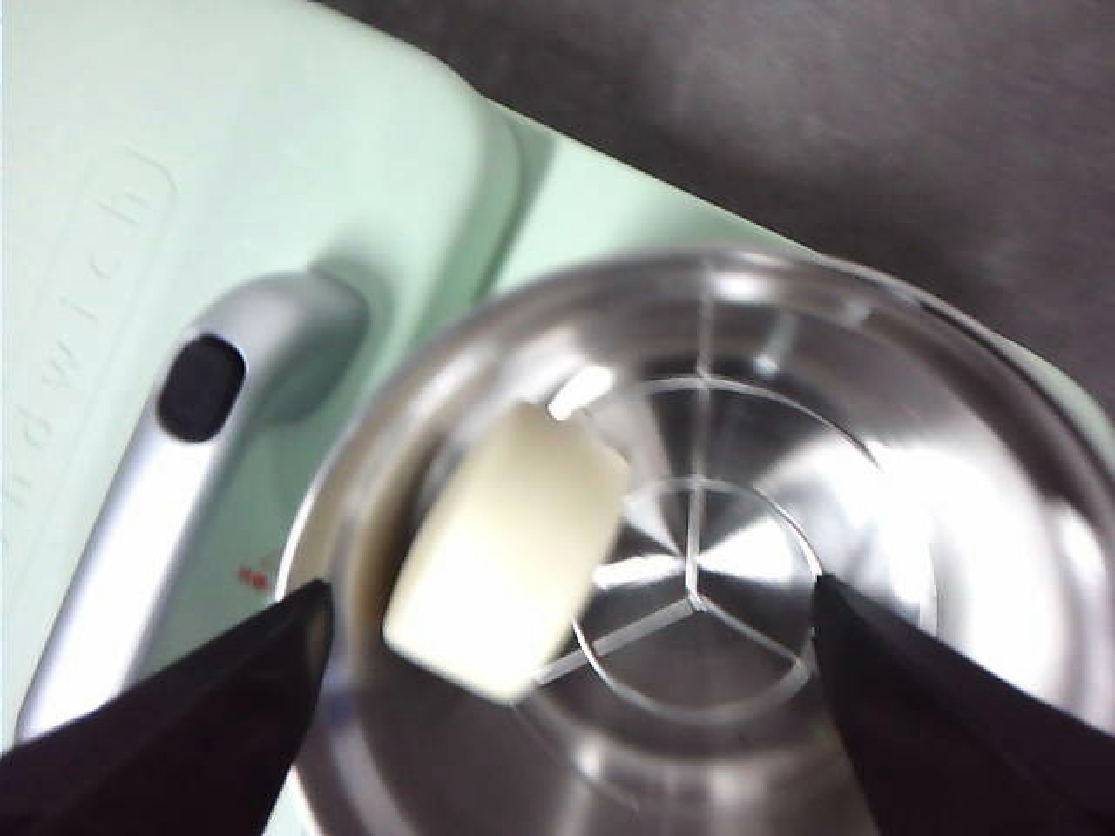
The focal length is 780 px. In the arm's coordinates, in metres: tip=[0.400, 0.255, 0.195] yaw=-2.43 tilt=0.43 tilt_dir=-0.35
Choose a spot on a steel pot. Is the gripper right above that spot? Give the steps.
Steel pot: at (767, 523)
Going straight down, the gripper lands at: (611, 565)
Gap right in the image ≈ 0.031 m
Gap up in the image ≈ 0.006 m
Image right, in the arm's axes = (cos(yaw), sin(yaw)) = (cos(-2.43), sin(-2.43)) = (-0.757, -0.653)
Image up, in the arm's axes = (-sin(yaw), cos(yaw)) = (0.653, -0.757)
Move = gap right · image right + gap up · image up = 0.031 · (-0.757, -0.653) + 0.006 · (0.653, -0.757) = (-0.020, -0.025) m
Target = tip + move = (0.400, 0.255) + (-0.020, -0.025) = (0.380, 0.230) m
Length of the move = √((-0.020)² + (-0.025)²) = 0.032 m
Lined up (within 0.02 m)? 0.032 ≥ 0.02, so no
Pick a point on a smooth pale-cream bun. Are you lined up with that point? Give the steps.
Smooth pale-cream bun: at (506, 552)
Going straight down, the gripper lands at: (611, 565)
Gap right in the image ≈ -0.019 m
Gap up in the image ≈ 0.003 m
Image right, in the arm's axes = (cos(yaw), sin(yaw)) = (cos(-2.43), sin(-2.43)) = (-0.757, -0.653)
Image up, in the arm's axes = (-sin(yaw), cos(yaw)) = (0.653, -0.757)
Move = gap right · image right + gap up · image up = -0.019 · (-0.757, -0.653) + 0.003 · (0.653, -0.757) = (0.016, 0.010) m
Target = tip + move = (0.400, 0.255) + (0.016, 0.010) = (0.416, 0.265) m
Length of the move = √(0.016² + 0.010²) = 0.019 m
Lined up (within 0.02 m)? 0.019 < 0.02, so yes
